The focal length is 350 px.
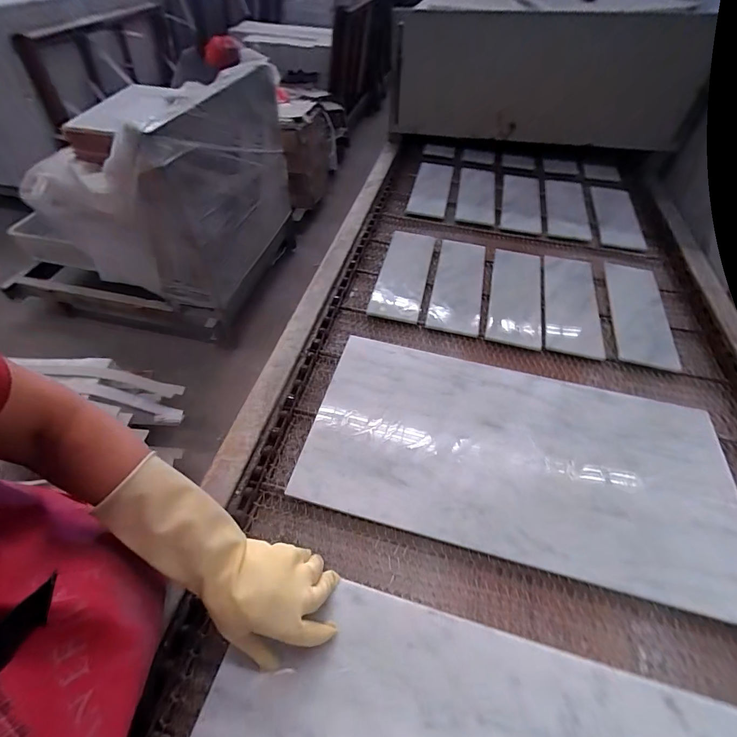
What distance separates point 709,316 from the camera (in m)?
0.768

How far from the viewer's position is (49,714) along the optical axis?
224 mm

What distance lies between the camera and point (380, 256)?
0.839 metres

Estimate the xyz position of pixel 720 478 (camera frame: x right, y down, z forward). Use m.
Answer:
(0.517, 0.162, 0.519)

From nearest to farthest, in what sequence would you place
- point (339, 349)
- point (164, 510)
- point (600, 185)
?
point (164, 510) < point (339, 349) < point (600, 185)

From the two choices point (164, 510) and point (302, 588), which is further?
point (302, 588)

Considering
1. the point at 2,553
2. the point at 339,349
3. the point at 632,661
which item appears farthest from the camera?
the point at 339,349

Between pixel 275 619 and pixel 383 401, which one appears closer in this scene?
pixel 275 619

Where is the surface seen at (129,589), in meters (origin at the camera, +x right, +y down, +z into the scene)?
(-0.212, 0.196, 0.314)

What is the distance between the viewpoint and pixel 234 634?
347 mm

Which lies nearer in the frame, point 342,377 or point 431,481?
point 431,481

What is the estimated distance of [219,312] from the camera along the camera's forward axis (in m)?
1.468

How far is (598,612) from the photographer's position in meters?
0.435

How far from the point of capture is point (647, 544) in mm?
459

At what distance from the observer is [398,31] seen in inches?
39.46

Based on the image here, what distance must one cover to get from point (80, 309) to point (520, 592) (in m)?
2.076

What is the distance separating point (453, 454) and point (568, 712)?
0.946 feet

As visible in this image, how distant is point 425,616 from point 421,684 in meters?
0.059

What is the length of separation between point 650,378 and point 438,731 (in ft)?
2.118

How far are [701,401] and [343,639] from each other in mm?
704

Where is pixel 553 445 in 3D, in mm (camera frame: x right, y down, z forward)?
(282, 118, 538)

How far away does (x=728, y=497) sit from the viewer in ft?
1.651

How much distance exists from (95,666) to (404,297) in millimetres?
658
